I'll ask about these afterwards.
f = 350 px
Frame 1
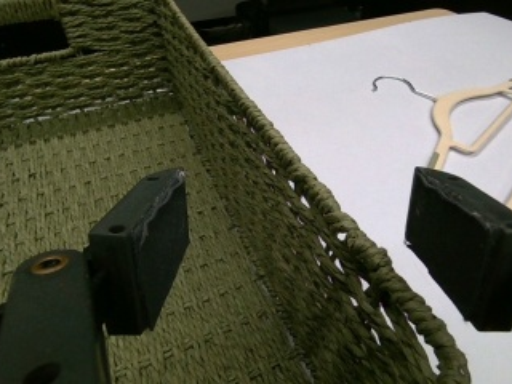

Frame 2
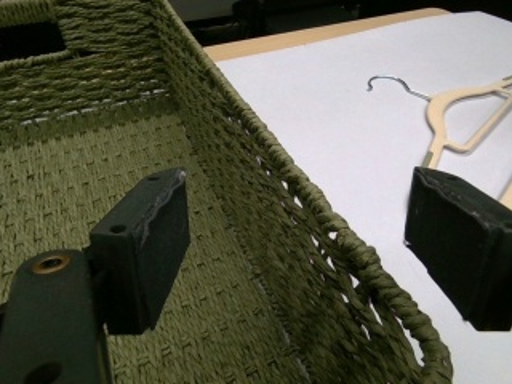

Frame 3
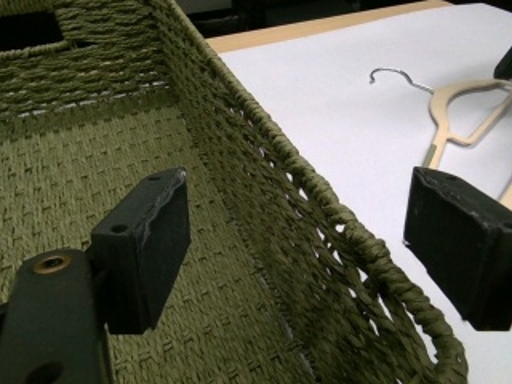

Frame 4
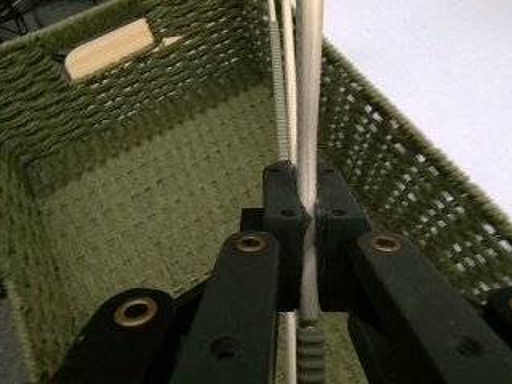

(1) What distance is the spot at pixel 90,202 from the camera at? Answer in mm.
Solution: About 323 mm
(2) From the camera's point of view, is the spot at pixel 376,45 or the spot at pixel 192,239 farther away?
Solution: The spot at pixel 376,45
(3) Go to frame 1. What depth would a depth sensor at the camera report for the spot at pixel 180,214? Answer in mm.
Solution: About 100 mm
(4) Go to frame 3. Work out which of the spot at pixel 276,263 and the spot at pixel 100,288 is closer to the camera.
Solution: The spot at pixel 100,288
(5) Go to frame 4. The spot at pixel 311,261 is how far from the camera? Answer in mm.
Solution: About 90 mm
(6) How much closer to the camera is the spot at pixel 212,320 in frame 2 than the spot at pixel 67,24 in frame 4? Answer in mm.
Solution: 51 mm
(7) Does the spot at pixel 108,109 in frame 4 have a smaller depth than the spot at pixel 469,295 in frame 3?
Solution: No
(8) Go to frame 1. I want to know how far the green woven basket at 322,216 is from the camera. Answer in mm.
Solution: About 126 mm
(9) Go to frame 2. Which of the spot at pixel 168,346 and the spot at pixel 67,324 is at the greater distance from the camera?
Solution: The spot at pixel 168,346
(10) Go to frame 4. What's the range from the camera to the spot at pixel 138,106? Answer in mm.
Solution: About 355 mm
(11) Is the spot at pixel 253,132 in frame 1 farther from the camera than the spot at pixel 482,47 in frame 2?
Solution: No
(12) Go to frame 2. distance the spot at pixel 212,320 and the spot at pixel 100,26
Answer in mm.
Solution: About 287 mm
